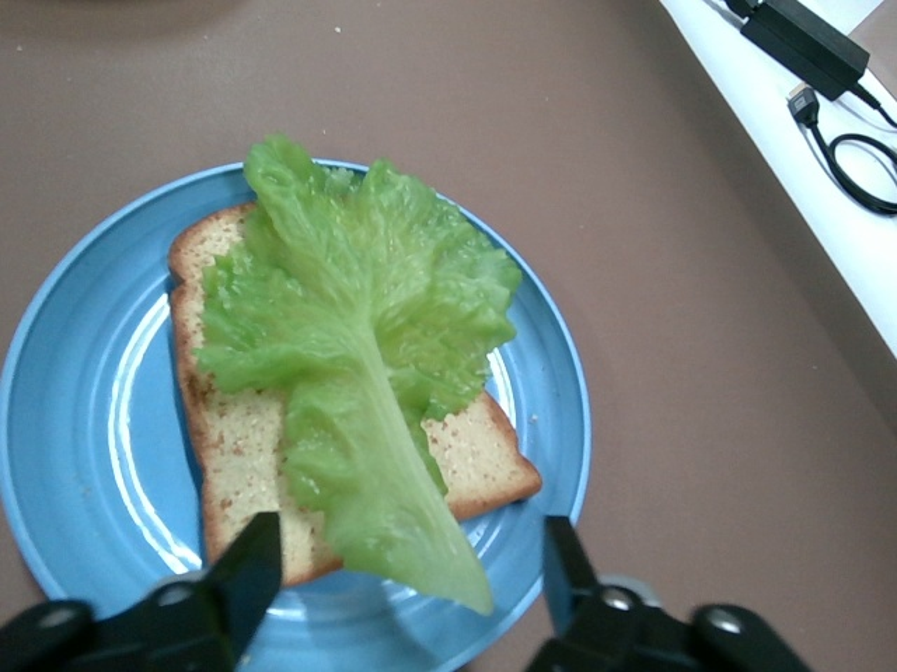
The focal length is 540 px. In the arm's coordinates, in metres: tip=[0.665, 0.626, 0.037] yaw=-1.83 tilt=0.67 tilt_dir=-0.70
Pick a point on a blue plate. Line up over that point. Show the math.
Blue plate: pixel (86, 422)
Going straight down, the gripper lands at: (416, 535)
Offset right in the picture ≈ -0.103 m
Offset up in the picture ≈ 0.036 m
Picture right, in the arm's axes = (cos(yaw), sin(yaw)) = (cos(-1.83), sin(-1.83)) = (-0.256, -0.967)
Picture up, in the arm's axes = (-sin(yaw), cos(yaw)) = (0.967, -0.256)
Move = offset right * picture right + offset up * picture up = -0.103 * (-0.256, -0.967) + 0.036 * (0.967, -0.256) = (0.061, 0.090) m
Goal = tip + move = (0.665, 0.626) + (0.061, 0.090) = (0.726, 0.716) m
Distance to move = sqrt(0.061^2 + 0.090^2) = 0.109 m
Lined up before the move (within 0.02 m)? 0.109 >= 0.02, so no
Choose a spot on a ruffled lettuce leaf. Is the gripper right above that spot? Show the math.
Ruffled lettuce leaf: pixel (363, 352)
Going straight down, the gripper lands at: (416, 535)
Offset right in the picture ≈ -0.021 m
Offset up in the picture ≈ 0.055 m
Picture right, in the arm's axes = (cos(yaw), sin(yaw)) = (cos(-1.83), sin(-1.83)) = (-0.256, -0.967)
Picture up, in the arm's axes = (-sin(yaw), cos(yaw)) = (0.967, -0.256)
Move = offset right * picture right + offset up * picture up = -0.021 * (-0.256, -0.967) + 0.055 * (0.967, -0.256) = (0.059, 0.006) m
Goal = tip + move = (0.665, 0.626) + (0.059, 0.006) = (0.724, 0.632) m
Distance to move = sqrt(0.059^2 + 0.006^2) = 0.059 m
Lined up (within 0.02 m)? 0.059 >= 0.02, so no
